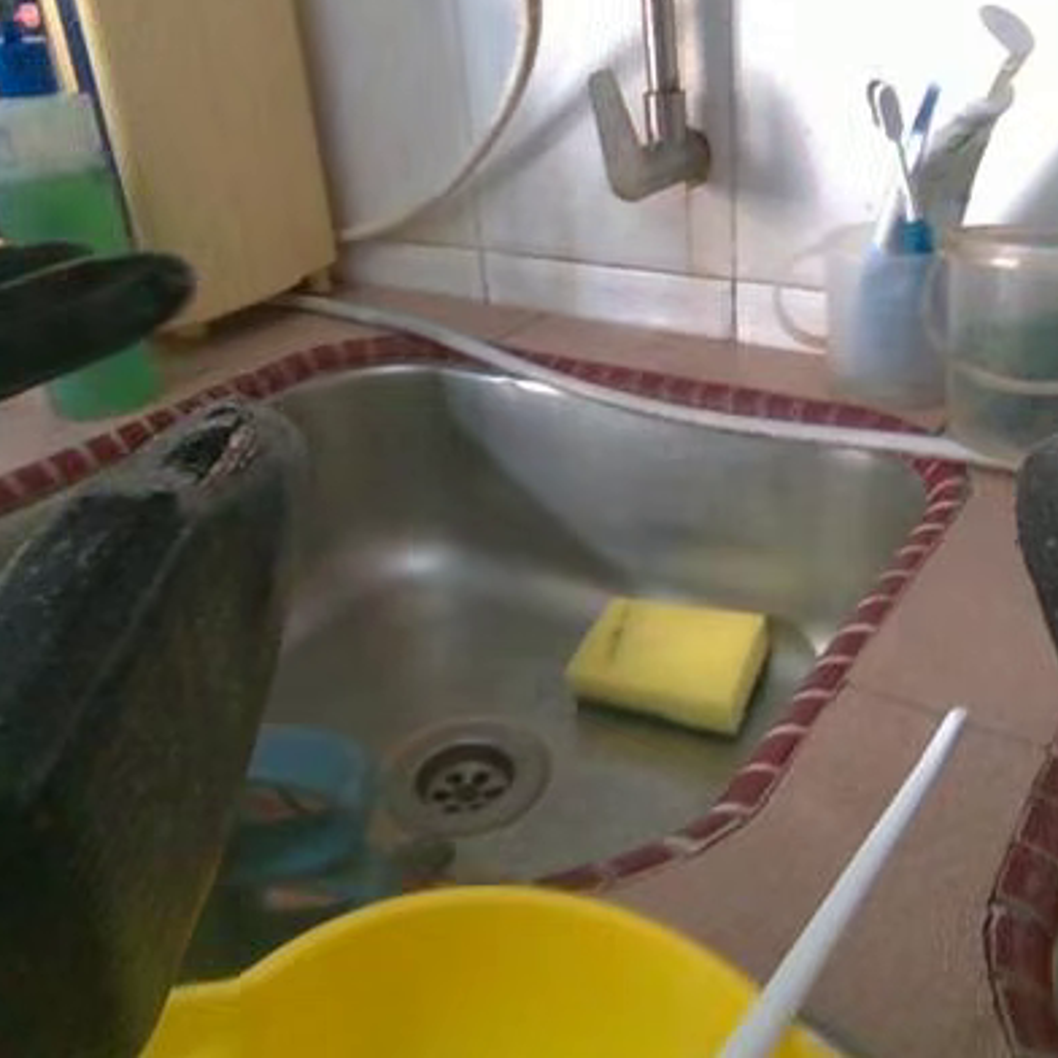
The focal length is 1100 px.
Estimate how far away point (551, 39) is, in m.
0.642
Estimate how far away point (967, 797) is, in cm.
29.4
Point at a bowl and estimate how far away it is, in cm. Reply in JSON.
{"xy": [479, 981], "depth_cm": 18.8}
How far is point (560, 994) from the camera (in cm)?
18.8
